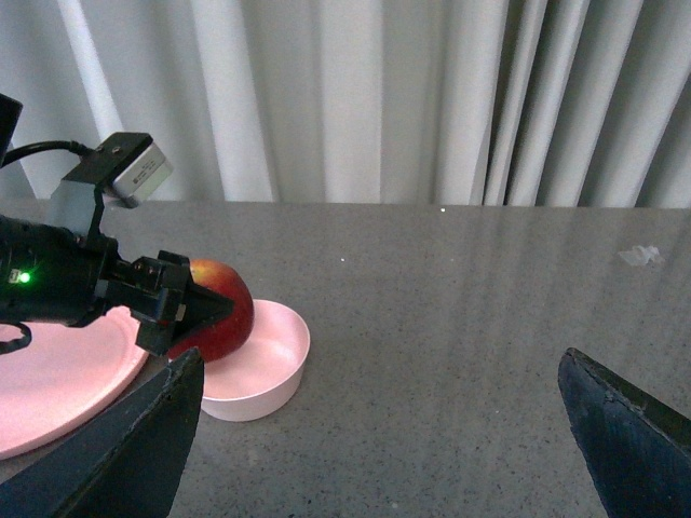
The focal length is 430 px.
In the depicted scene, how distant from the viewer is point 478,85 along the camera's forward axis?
58.2 centimetres

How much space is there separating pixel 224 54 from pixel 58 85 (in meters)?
0.29

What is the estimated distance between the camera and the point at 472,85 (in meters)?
0.59

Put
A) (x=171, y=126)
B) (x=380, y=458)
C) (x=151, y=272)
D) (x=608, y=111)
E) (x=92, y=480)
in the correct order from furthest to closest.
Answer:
1. (x=171, y=126)
2. (x=608, y=111)
3. (x=380, y=458)
4. (x=151, y=272)
5. (x=92, y=480)

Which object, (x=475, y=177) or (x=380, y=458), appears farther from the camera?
(x=475, y=177)

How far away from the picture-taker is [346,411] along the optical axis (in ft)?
1.22

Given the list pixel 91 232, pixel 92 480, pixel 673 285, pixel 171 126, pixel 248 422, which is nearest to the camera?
pixel 92 480

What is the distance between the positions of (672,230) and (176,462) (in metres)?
0.78

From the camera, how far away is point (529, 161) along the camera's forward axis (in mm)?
651

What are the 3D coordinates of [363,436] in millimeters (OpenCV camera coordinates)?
(14, 141, 351)

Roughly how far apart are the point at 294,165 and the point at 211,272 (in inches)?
16.54

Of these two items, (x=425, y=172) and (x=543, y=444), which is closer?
(x=543, y=444)

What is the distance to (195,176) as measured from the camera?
0.76 meters

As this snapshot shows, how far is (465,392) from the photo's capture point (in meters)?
0.39

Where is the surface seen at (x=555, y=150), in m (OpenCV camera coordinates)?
(0.321, -0.174, 0.654)

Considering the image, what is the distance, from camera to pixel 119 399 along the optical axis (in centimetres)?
38.2

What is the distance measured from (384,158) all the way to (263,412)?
444 mm

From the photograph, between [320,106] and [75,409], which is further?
[320,106]

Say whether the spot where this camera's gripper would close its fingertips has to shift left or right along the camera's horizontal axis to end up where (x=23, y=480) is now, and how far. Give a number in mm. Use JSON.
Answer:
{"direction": "left", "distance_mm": 54}

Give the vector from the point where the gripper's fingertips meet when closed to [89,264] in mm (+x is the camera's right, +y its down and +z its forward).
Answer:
(-161, -22, 154)

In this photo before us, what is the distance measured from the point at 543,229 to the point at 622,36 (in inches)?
10.53

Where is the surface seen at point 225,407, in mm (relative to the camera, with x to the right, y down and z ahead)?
(-97, 115, 344)

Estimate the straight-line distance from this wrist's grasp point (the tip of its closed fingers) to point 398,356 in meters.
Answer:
0.34

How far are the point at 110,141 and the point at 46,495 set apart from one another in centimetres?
27.4

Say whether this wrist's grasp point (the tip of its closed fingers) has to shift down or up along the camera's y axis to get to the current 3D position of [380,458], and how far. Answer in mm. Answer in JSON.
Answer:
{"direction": "down", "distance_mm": 129}

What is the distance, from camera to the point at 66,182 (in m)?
0.27

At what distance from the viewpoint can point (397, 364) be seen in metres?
0.42
